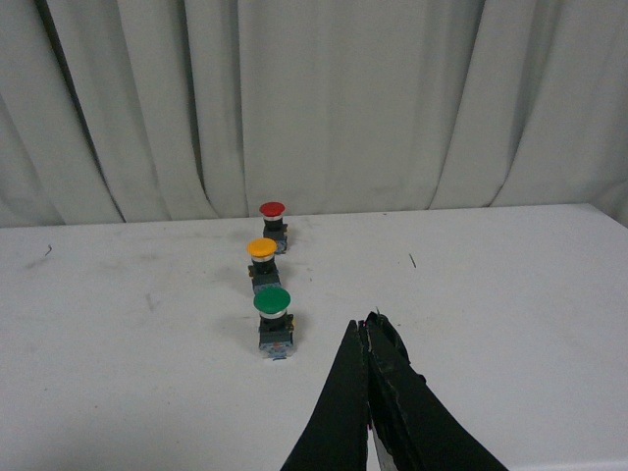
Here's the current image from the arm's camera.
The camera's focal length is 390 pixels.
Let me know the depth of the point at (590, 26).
Looks like 0.543 metres.
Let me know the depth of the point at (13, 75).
Looks like 0.547 metres.
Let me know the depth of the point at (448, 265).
Looks like 0.576 metres.
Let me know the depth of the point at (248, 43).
Looks like 0.538 metres.
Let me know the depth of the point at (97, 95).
Looks like 0.568 metres.
